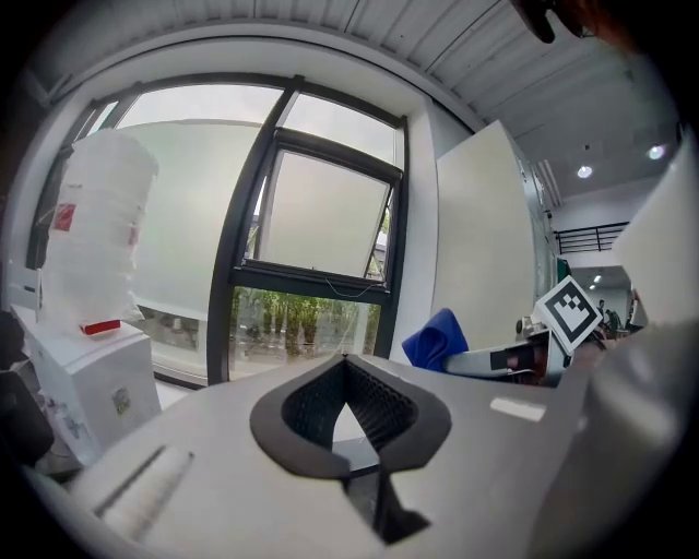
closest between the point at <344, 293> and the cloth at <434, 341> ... the cloth at <434, 341>
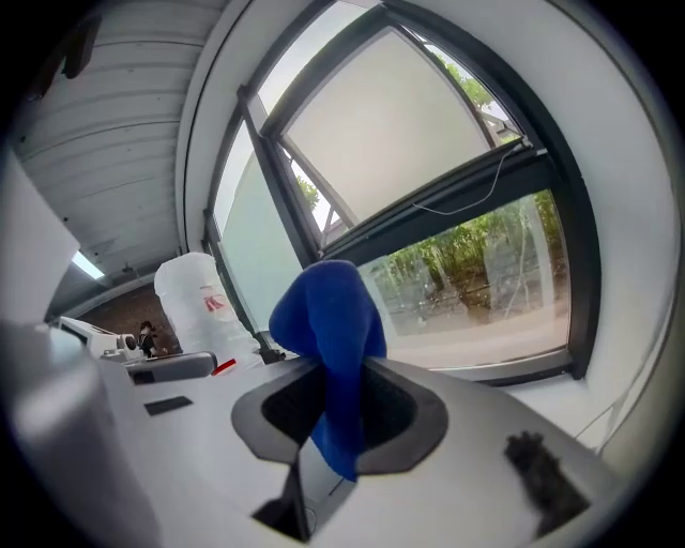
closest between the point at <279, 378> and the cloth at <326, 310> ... the point at <279, 378>
